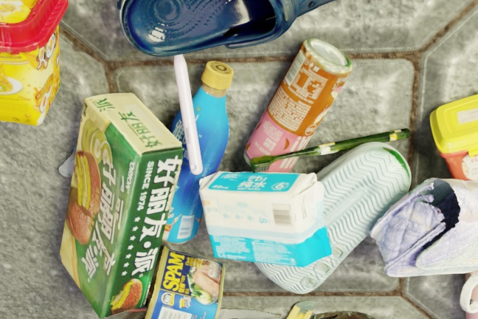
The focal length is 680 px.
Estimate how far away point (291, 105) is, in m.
0.684
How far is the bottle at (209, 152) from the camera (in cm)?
74.9
